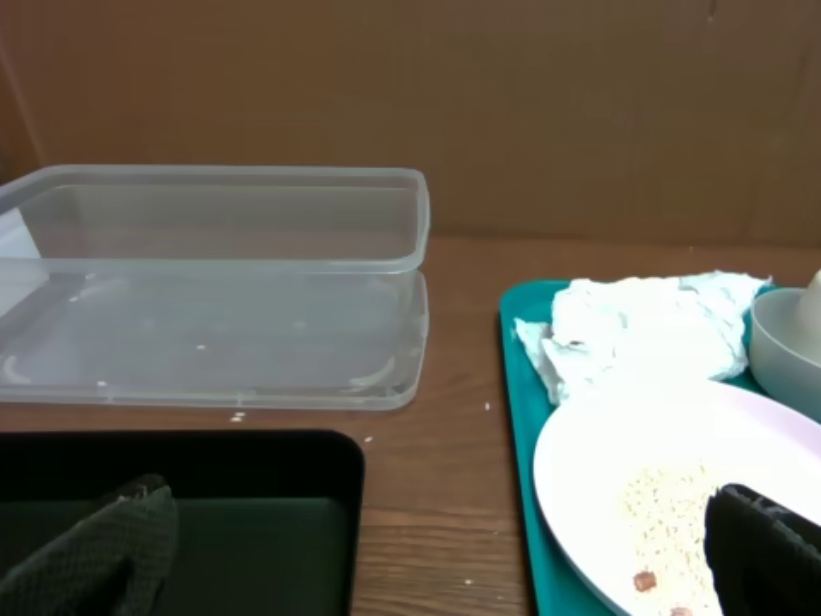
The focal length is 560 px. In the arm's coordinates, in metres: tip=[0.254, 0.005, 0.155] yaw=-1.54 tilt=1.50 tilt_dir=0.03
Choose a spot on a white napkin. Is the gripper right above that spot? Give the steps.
White napkin: at (642, 327)
Where the gripper would land: below the picture
Error right in the picture ≈ 0.142 m
Error up in the picture ≈ 0.264 m
Picture right, in the arm's axes = (cos(yaw), sin(yaw)) = (cos(-1.54), sin(-1.54)) = (0.031, -1.000)
Picture up, in the arm's axes = (-sin(yaw), cos(yaw)) = (1.000, 0.031)
Move = error right * picture right + error up * picture up = 0.142 * (0.031, -1.000) + 0.264 * (1.000, 0.031) = (0.268, -0.134) m
Target = tip + move = (0.254, 0.005) + (0.268, -0.134) = (0.522, -0.129) m
Distance to move = sqrt(0.268^2 + (-0.134)^2) = 0.300 m
Lined up (within 0.02 m)? 0.300 >= 0.02, so no
